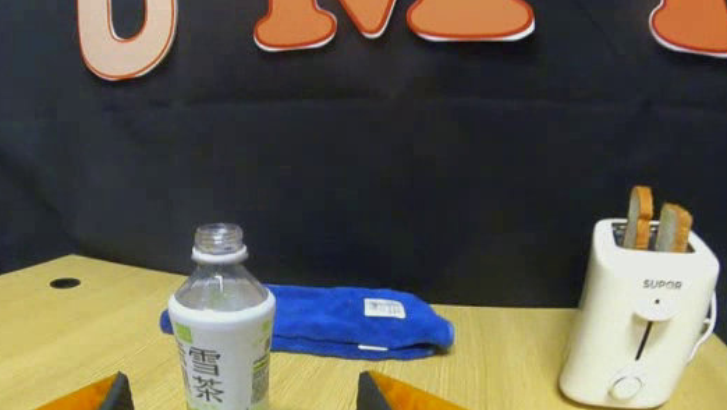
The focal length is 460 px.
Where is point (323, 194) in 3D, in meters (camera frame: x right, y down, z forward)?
(-0.045, -0.013, 0.511)

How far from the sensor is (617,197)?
0.413 metres

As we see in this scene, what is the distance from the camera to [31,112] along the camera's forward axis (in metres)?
0.609

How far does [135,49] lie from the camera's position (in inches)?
21.12

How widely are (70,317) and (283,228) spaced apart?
0.291 meters

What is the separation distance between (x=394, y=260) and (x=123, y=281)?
1.255ft

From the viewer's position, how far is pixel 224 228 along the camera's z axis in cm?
19.5

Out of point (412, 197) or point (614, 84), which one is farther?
point (412, 197)

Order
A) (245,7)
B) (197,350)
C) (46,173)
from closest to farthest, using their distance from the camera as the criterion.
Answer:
(197,350) < (245,7) < (46,173)

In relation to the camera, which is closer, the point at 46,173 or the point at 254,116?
the point at 254,116

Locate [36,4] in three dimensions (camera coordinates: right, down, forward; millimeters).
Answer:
(-569, -426, 578)

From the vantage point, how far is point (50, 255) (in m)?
0.666

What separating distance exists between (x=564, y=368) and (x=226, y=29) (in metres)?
0.543

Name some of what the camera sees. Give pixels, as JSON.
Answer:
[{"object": "white toaster", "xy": [632, 317]}, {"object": "water bottle", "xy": [223, 373]}]

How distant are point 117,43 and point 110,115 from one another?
0.125 meters

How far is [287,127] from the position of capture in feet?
1.640

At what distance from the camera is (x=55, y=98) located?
59.3 cm

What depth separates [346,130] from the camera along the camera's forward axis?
481 millimetres
